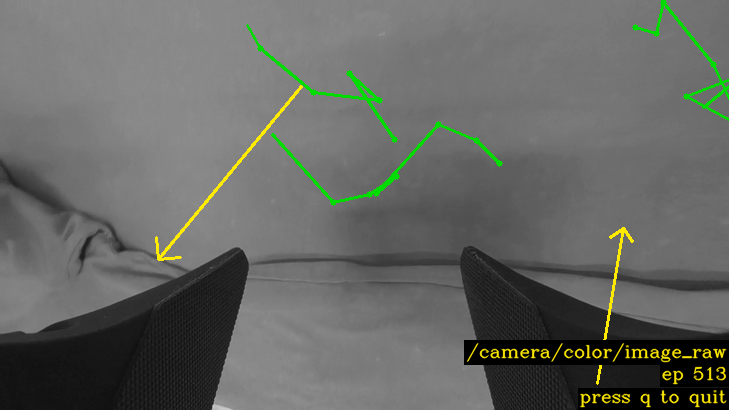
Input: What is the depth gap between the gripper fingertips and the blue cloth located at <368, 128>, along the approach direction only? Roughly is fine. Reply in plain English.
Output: Looks like 6 cm.
